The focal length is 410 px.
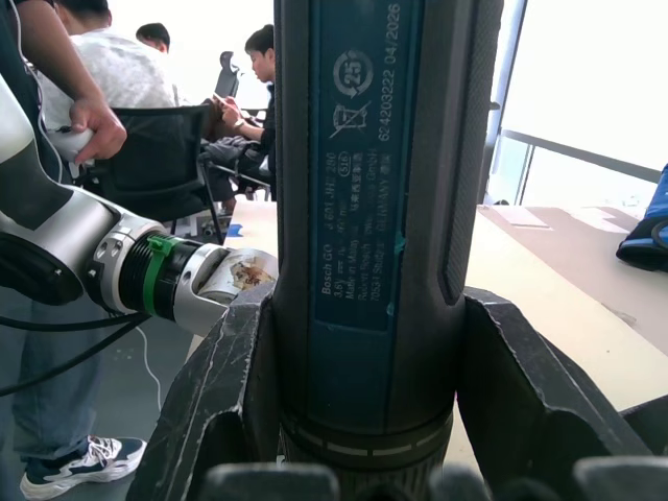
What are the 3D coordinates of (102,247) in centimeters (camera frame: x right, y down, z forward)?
(-14.5, 0.0, 25.3)

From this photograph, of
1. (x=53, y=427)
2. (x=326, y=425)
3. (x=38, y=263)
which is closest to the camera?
(x=326, y=425)

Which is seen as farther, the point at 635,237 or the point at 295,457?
the point at 635,237

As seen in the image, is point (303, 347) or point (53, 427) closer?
point (303, 347)

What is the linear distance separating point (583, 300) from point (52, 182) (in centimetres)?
47.0

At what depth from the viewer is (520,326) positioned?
0.07 m

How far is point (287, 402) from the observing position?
8.0 centimetres

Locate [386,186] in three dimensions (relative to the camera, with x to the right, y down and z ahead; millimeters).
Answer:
(7, -9, 61)

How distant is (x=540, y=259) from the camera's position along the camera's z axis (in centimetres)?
51.5

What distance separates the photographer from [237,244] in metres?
0.50

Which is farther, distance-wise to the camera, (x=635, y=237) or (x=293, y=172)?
(x=635, y=237)

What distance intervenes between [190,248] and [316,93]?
216 mm

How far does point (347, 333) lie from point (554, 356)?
0.107ft

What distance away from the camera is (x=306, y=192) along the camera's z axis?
6.4 centimetres

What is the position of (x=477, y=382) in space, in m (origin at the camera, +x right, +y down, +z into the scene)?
(0.025, 0.024, 0.074)

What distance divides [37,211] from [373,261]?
0.822ft

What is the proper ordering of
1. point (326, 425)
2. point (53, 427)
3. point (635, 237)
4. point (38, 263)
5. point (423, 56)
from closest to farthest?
1. point (423, 56)
2. point (326, 425)
3. point (38, 263)
4. point (635, 237)
5. point (53, 427)

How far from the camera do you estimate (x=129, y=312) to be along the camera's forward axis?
26.6cm

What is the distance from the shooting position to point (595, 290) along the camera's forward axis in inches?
17.56

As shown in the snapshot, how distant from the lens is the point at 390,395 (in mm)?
73

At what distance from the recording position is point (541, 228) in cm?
62.9

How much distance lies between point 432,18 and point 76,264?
256mm

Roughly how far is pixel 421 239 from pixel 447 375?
29 millimetres
